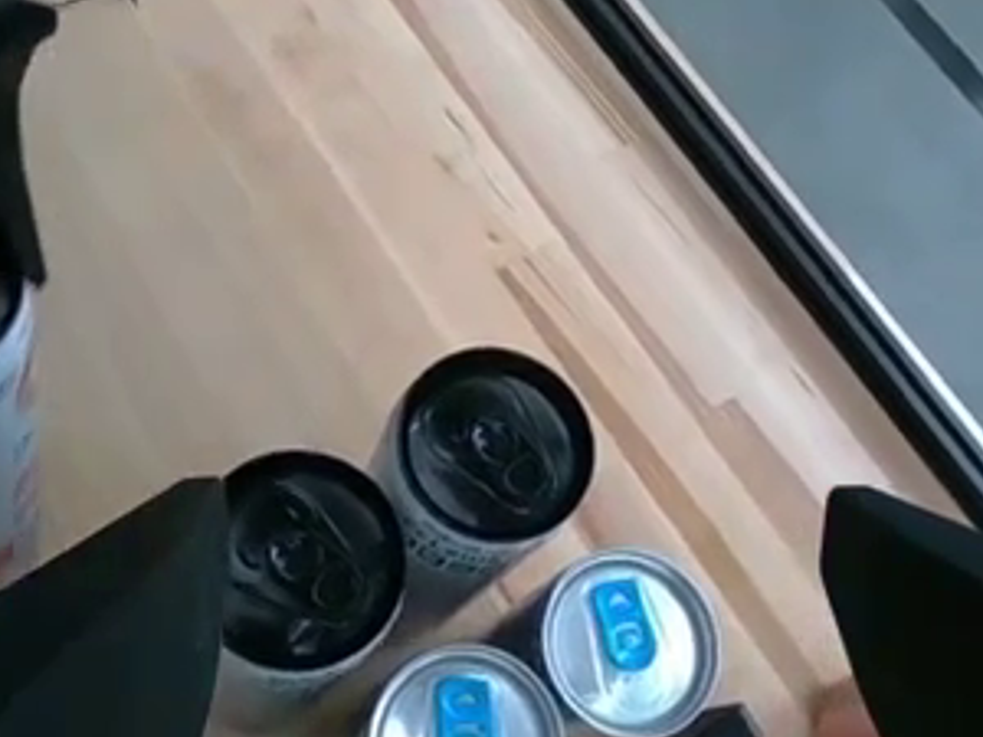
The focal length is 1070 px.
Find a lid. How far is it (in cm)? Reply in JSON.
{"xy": [466, 728], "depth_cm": 27.2}
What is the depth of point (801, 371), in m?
0.553
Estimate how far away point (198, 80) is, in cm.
54.5
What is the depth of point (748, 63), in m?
1.838
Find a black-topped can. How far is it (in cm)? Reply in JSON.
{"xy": [486, 440], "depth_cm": 28.5}
